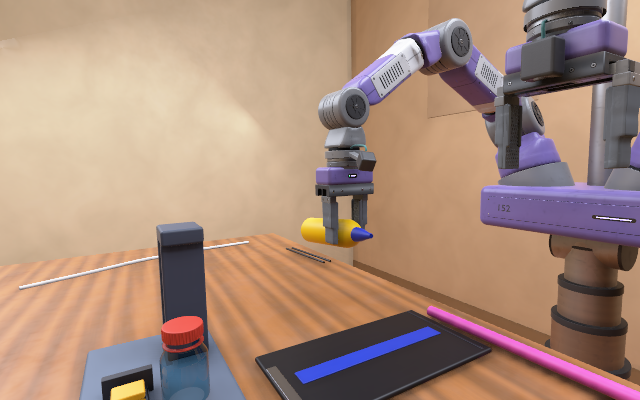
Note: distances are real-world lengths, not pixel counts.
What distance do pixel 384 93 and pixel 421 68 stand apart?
0.14 meters

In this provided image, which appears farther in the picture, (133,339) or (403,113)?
(403,113)

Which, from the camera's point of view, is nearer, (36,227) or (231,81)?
(36,227)

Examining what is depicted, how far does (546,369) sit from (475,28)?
213.4 cm

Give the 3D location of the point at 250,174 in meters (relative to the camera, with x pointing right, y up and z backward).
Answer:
(-0.559, 0.205, -2.770)

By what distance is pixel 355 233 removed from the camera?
585mm

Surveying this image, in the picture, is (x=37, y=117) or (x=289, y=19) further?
(x=289, y=19)

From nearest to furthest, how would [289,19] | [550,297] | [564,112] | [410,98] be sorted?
[564,112] → [550,297] → [410,98] → [289,19]

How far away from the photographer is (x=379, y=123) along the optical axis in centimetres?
288.3

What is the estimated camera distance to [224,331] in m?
0.57

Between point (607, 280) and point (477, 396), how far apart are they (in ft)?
1.86

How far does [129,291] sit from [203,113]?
79.63 inches

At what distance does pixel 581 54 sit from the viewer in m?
0.32

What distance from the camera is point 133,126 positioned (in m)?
2.34

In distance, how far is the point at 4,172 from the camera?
2025 millimetres

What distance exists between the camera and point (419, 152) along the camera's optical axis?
251.9 centimetres

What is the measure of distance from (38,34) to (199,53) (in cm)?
92.5

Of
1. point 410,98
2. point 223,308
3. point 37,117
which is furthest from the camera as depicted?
point 410,98

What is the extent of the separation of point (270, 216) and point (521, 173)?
2.26 m

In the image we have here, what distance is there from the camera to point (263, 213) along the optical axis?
2.85 m

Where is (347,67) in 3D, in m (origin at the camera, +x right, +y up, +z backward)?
(0.251, 1.211, -3.149)

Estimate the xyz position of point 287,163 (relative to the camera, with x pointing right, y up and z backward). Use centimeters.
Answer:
(-27.6, 31.0, -292.4)

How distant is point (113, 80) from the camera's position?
226.0cm
